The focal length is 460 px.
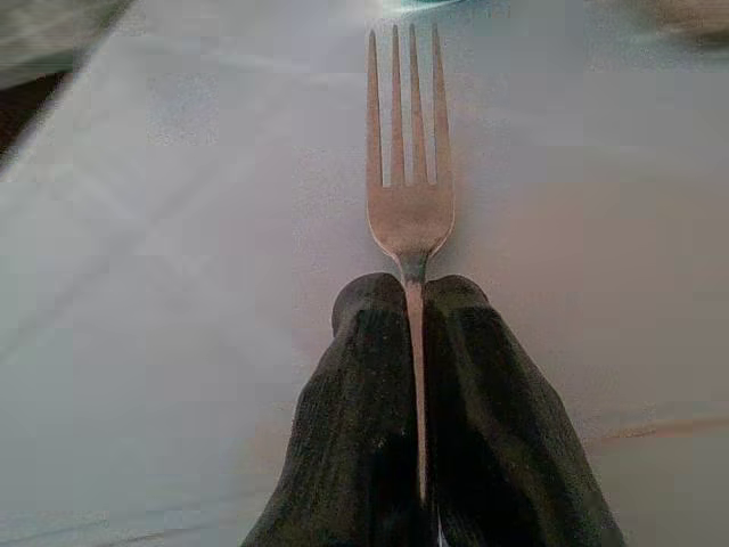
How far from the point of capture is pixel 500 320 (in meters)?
0.076

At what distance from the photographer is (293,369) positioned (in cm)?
11.2

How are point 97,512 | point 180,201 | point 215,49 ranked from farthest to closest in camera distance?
point 215,49 → point 180,201 → point 97,512

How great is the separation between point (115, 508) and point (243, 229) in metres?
0.081

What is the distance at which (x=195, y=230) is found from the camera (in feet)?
0.504

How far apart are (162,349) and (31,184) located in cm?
13.3

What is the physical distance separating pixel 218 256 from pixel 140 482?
6.6cm

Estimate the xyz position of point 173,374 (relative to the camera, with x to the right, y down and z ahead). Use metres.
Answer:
(-0.050, 0.028, 0.120)

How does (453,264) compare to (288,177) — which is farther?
(288,177)

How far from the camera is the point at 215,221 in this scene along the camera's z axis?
153 millimetres

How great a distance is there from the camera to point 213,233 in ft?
0.491

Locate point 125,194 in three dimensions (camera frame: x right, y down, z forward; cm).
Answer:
(-9.3, -2.9, 17.9)

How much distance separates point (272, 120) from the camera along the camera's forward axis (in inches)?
7.47

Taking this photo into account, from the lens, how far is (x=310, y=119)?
0.181 metres

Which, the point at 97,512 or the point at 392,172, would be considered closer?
the point at 97,512

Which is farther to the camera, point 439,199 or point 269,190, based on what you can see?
point 269,190

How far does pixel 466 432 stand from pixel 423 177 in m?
0.082

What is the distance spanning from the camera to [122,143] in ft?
0.685

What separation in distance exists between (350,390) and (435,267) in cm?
6.1

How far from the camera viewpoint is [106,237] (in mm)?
165

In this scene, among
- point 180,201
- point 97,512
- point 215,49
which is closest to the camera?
point 97,512

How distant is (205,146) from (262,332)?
0.103m

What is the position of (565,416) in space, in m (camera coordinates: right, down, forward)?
(0.029, 0.021, 0.065)
